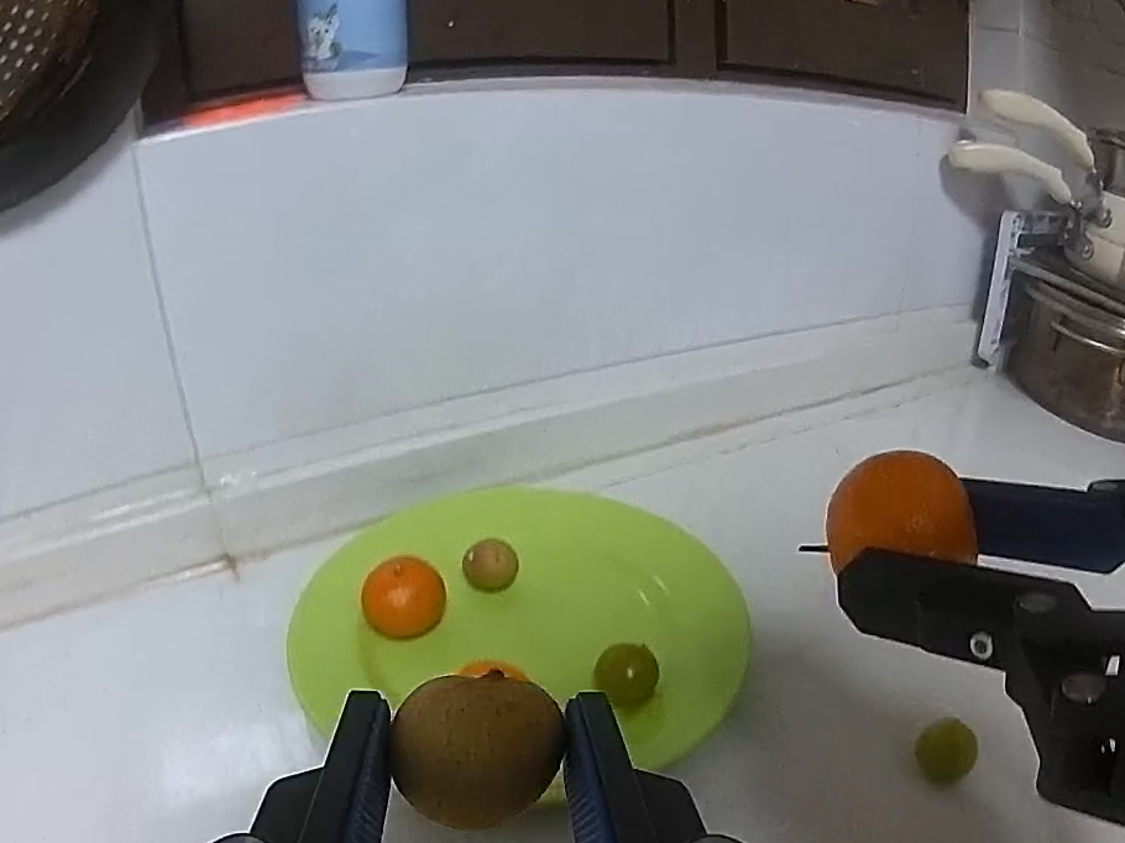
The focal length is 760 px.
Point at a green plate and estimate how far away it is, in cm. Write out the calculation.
Position in the image: (605, 570)
Edges: (301, 597), (750, 645)
Size in the image = √((750 − 301)² + (645 − 597)²) = 452 px
Real size ≈ 21.9 cm
Distance from the camera = focal length × real size / size in the image = 760 × 21.9 / 452 = 36.8 cm
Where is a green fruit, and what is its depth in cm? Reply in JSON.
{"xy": [948, 749], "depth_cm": 26.3}
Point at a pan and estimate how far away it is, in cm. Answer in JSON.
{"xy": [0, 24], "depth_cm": 22.5}
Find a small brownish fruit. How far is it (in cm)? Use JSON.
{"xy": [474, 749], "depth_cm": 10.5}
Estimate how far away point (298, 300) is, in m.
0.393
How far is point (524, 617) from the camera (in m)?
0.377
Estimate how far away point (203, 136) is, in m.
0.327
